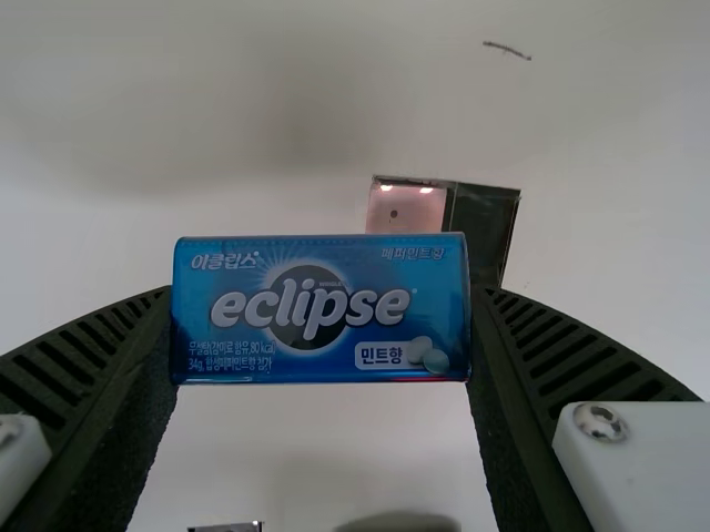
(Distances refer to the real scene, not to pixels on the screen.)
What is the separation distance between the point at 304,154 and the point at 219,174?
0.034m

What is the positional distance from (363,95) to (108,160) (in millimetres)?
99

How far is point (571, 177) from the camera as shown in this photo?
19.7 cm

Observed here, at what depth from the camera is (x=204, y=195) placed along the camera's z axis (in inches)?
6.69

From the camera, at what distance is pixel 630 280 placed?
0.221 m

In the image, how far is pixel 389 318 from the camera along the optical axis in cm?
10.5

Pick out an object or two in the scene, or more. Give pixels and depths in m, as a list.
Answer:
- blue box [323, 366]: 0.103 m

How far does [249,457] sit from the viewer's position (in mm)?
210

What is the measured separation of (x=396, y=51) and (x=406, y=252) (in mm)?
99

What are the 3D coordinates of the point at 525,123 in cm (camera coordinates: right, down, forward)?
(7.3, -5.8, 18.5)

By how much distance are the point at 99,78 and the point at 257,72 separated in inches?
2.17

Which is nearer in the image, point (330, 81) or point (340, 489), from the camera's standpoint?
point (330, 81)

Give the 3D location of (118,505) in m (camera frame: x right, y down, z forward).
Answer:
(-0.042, 0.044, 0.077)

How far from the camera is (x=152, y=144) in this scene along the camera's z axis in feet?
0.528

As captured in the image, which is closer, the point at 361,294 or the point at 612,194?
the point at 361,294

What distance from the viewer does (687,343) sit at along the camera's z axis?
240 millimetres

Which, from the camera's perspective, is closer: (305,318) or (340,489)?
(305,318)

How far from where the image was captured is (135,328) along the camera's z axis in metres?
0.097
